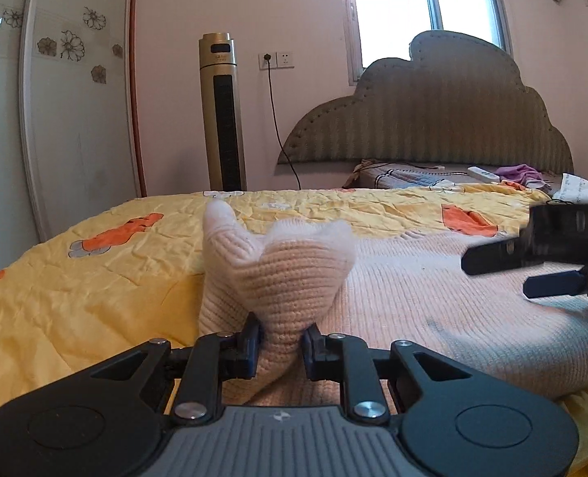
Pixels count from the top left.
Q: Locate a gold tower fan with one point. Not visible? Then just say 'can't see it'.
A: 221,111
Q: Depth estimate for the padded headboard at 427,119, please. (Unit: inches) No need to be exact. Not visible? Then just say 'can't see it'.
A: 55
